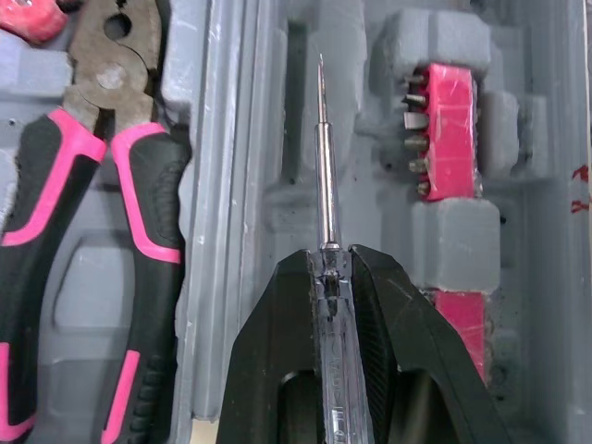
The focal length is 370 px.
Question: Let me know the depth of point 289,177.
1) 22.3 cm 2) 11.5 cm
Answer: 2) 11.5 cm

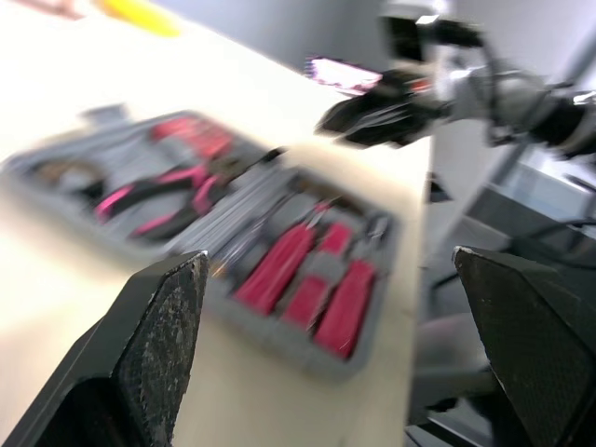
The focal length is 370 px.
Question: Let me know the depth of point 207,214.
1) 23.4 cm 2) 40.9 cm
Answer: 1) 23.4 cm

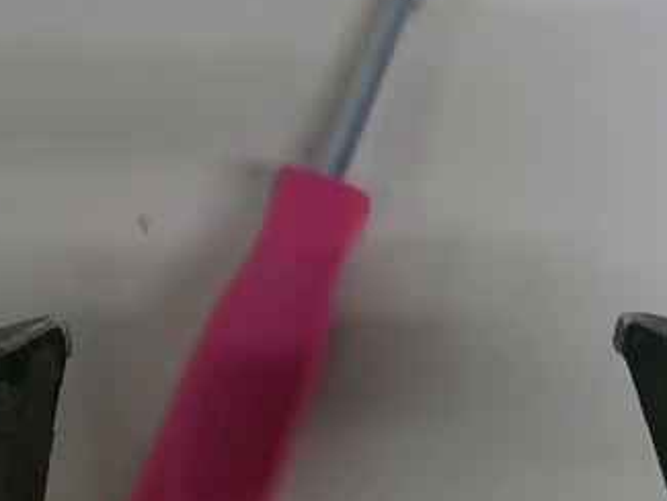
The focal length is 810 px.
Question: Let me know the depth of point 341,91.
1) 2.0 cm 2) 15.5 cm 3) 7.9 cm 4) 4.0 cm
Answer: 2) 15.5 cm

